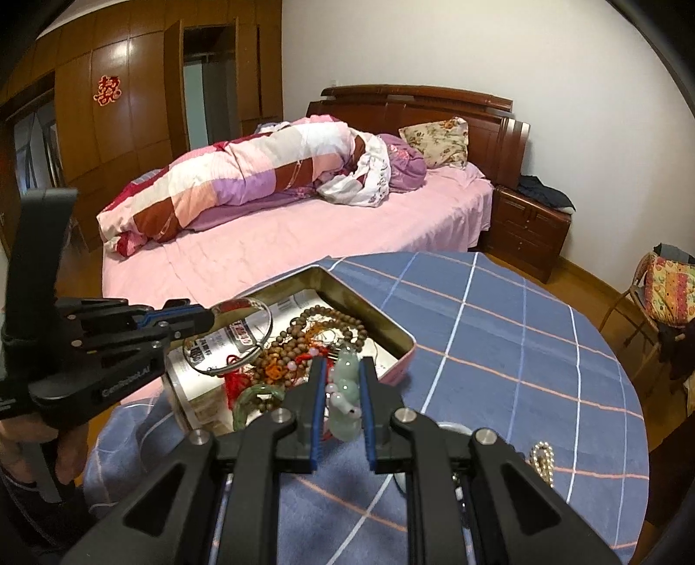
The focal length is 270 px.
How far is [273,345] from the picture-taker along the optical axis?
0.246m

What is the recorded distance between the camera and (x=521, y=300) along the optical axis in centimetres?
31.5

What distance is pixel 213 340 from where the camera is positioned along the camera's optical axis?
9.78 inches

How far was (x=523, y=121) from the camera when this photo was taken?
1183 millimetres

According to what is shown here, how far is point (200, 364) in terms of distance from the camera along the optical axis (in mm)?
232

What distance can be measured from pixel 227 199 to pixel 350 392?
0.903 metres

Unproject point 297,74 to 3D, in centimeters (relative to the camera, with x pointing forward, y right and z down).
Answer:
(219.9, -46.4, -250.9)

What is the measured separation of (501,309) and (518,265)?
4.825 ft

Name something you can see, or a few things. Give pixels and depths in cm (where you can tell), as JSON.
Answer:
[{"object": "tin", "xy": [404, 343], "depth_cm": 23.7}, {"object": "round table", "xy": [521, 348], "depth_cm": 25.8}, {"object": "pale green jade gourd pendant", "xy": [348, 391], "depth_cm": 10.4}, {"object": "gold chain", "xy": [543, 461]}]

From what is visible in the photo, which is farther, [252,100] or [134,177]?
[252,100]

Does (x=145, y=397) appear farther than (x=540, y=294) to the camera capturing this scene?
No

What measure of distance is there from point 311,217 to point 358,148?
0.447 m

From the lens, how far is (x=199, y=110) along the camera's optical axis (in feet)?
8.129

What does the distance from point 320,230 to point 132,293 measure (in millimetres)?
588

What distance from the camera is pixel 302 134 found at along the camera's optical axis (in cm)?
84.8

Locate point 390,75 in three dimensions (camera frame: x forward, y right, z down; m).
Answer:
(1.630, 0.431, -1.861)

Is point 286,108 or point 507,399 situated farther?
point 286,108

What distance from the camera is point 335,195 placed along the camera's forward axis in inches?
37.76
